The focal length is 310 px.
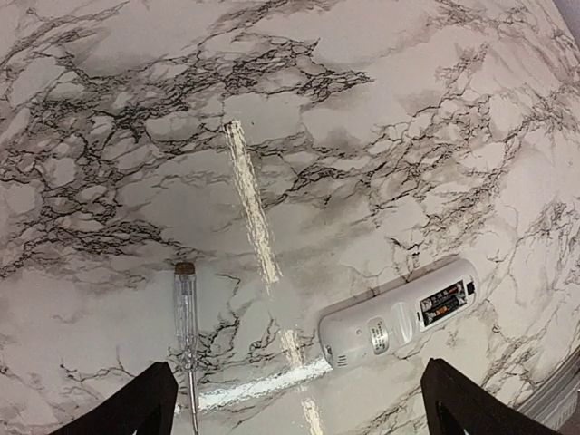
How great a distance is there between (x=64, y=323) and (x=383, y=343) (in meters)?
0.231

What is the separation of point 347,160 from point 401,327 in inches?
5.06

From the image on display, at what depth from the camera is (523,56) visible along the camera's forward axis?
0.294 meters

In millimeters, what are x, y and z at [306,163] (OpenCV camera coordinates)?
(8, -43, 216)

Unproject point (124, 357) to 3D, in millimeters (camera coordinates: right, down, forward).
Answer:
(-121, 94, 180)

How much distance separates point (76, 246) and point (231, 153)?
13.0 cm

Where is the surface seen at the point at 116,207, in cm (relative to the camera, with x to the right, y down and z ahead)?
(-12.3, -1.2, 18.6)

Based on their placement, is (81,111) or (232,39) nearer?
(81,111)

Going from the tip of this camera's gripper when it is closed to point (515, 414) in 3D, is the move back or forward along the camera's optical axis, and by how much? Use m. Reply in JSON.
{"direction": "back", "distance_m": 0.041}

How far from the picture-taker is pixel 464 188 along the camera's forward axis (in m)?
0.247

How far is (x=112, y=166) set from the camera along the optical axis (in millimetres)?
187

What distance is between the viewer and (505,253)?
25.5cm

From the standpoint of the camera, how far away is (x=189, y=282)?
0.193 metres

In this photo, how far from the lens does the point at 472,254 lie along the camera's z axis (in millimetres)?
244

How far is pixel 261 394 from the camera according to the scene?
0.198m

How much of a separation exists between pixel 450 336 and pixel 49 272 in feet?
1.079

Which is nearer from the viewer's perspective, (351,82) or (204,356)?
(204,356)

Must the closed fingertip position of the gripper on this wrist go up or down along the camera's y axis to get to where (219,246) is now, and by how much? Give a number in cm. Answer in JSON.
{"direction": "up", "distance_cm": 3.8}

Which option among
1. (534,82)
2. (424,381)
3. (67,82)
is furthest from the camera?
(534,82)

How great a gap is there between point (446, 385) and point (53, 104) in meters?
0.295

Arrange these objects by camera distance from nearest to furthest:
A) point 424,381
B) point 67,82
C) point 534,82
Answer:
point 424,381 → point 67,82 → point 534,82

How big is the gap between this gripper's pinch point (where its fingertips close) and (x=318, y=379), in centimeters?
13.1

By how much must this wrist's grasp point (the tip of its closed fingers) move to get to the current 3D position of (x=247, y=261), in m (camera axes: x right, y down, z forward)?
(-0.033, -0.028, 0.110)

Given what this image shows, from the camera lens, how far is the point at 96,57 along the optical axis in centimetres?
18.7

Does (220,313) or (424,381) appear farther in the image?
(220,313)

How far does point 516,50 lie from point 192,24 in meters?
0.396

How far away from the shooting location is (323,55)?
226mm
